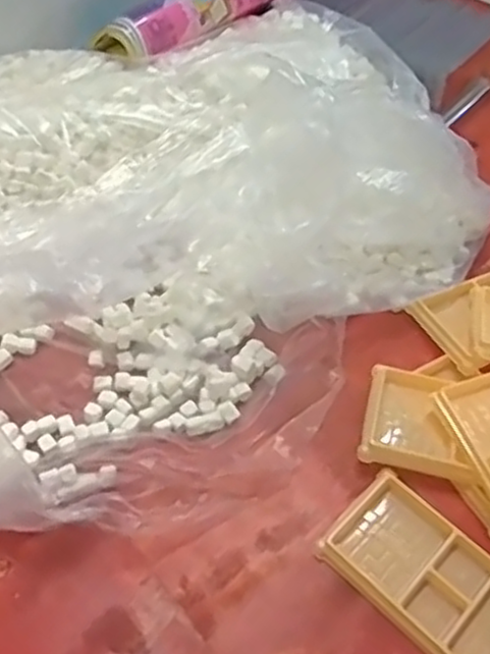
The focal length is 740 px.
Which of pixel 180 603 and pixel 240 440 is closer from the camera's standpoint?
pixel 180 603

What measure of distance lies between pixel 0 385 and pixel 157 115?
0.884 ft

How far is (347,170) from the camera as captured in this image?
0.62 m

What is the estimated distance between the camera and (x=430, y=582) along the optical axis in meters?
0.49

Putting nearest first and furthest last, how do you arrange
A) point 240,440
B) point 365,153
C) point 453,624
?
1. point 453,624
2. point 240,440
3. point 365,153

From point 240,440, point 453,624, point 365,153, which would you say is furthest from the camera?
point 365,153

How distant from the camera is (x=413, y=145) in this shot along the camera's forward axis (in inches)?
23.43

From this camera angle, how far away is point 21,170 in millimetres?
631

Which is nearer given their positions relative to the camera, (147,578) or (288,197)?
(147,578)

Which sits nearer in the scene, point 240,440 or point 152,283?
point 240,440

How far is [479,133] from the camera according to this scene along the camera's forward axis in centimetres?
77.7

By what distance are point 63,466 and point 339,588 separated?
7.95 inches

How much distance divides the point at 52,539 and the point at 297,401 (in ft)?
0.64

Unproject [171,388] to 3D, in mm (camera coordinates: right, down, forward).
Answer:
(-55, 45, 565)

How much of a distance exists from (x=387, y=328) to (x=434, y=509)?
15.5cm

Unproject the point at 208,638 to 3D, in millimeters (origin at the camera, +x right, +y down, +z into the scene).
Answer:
(-22, 189, 471)

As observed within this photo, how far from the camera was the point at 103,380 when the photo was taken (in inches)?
22.63

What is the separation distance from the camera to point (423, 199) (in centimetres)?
62.0

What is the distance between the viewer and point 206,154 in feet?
2.11

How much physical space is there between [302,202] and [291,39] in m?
0.19

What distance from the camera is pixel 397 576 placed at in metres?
0.49

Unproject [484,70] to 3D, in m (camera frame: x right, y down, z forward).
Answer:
(0.273, -0.292, 0.818)

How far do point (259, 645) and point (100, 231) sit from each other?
0.34 meters
